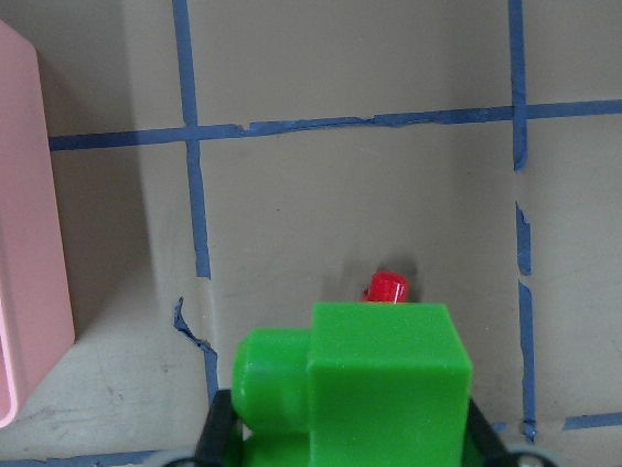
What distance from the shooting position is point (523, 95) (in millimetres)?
371

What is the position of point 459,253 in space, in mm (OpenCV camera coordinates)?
(110, 15, 382)

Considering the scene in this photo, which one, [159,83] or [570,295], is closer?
[159,83]

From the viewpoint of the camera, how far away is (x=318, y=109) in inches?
14.38

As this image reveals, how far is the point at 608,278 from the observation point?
39.0 centimetres

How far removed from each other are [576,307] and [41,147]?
40.2cm

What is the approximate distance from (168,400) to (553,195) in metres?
0.32

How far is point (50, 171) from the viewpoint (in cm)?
35.4

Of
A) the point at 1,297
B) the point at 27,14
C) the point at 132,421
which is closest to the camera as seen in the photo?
the point at 1,297

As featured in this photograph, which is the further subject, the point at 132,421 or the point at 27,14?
the point at 132,421

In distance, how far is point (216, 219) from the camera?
37.1 cm

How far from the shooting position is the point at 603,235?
386 millimetres

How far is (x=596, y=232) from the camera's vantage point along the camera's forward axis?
0.39 m

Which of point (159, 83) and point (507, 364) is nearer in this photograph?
point (159, 83)

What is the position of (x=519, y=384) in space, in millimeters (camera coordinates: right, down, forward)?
(160, 116, 396)

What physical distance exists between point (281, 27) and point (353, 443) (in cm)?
30.5

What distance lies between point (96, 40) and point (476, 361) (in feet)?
1.19

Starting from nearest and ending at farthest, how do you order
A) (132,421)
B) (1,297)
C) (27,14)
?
(1,297) → (27,14) → (132,421)

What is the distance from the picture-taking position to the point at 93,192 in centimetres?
36.5

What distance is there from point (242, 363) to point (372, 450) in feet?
0.13

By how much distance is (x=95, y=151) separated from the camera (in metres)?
0.36

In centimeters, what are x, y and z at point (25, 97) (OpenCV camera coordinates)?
(-18.3, -8.7, 32.4)
